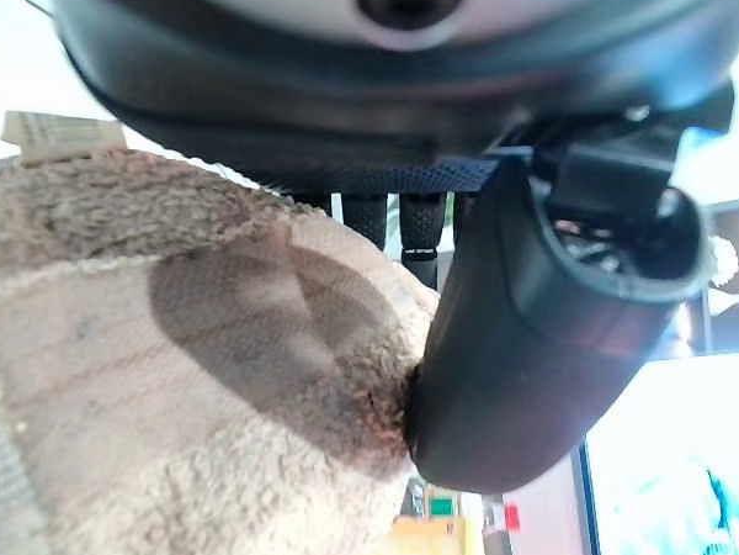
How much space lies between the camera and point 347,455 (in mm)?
77

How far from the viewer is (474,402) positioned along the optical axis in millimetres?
65

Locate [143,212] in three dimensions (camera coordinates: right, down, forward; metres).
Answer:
(-0.048, -0.014, 0.083)

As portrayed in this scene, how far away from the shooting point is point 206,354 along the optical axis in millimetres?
78

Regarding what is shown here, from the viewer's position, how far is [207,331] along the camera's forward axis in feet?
0.261

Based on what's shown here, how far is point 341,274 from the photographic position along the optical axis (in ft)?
0.277

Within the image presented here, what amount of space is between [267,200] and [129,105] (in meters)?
0.031

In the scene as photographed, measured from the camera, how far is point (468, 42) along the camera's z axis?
1.77 inches

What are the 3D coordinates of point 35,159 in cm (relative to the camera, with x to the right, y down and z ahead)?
(-6.9, -2.4, 7.9)

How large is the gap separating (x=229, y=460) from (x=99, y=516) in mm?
21

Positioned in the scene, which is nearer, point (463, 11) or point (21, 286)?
point (463, 11)

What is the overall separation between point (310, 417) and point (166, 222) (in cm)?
5.2

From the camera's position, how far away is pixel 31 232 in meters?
0.074

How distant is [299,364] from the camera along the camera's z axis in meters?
0.080

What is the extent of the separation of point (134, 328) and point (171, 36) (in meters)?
0.054

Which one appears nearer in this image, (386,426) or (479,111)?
(479,111)

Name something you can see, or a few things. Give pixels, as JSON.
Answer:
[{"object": "cloth", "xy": [179, 387]}]
